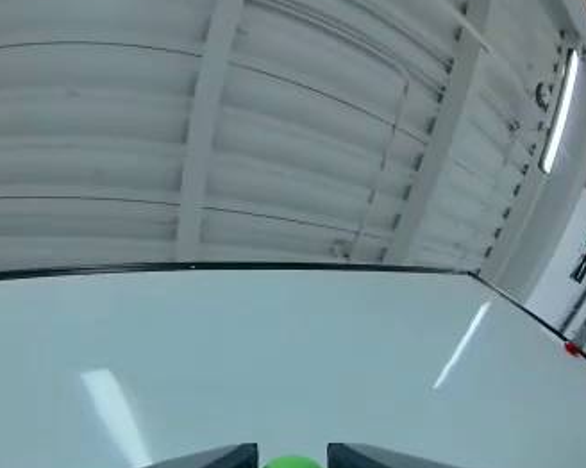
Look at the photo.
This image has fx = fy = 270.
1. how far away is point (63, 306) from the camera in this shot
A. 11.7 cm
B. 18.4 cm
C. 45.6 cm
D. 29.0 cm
B.
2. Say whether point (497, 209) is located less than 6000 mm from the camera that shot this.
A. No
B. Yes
B.
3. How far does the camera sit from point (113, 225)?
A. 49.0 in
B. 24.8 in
A.
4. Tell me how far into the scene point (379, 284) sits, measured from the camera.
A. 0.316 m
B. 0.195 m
A.
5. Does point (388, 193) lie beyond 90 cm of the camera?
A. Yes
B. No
A.
